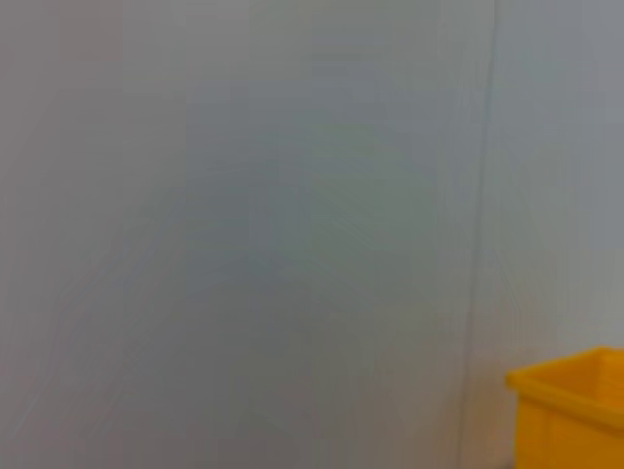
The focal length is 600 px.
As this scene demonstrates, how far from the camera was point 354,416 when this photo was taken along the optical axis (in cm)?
40.9

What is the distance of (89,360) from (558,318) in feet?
1.39

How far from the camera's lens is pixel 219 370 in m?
0.34

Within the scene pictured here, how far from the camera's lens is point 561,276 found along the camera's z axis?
1.806 feet

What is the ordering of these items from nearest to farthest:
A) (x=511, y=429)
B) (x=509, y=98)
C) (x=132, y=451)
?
(x=132, y=451) < (x=509, y=98) < (x=511, y=429)

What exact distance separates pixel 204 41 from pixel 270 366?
0.620 feet

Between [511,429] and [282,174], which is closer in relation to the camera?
[282,174]

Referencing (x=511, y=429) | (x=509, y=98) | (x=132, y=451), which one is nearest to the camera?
(x=132, y=451)

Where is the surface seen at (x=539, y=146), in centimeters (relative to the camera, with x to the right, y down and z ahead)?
(19.0, -7.4, 50.5)

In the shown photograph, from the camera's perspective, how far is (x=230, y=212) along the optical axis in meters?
0.33

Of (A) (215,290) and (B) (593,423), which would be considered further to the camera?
(B) (593,423)

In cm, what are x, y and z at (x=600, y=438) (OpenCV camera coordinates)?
(18.5, 13.0, 38.8)

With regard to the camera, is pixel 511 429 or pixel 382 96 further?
pixel 511 429

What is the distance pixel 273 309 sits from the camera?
0.36 metres

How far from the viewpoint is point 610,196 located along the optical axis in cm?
58.6

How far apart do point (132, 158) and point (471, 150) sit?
26.0cm

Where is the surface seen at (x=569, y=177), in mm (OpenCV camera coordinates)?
(228, -51, 539)

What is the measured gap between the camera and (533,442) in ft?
1.41

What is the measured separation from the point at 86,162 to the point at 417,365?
27.5 cm

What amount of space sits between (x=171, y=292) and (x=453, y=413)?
27.0 cm

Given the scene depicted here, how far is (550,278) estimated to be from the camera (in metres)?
0.54

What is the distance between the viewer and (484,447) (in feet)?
1.67

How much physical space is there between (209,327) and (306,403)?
9.1cm
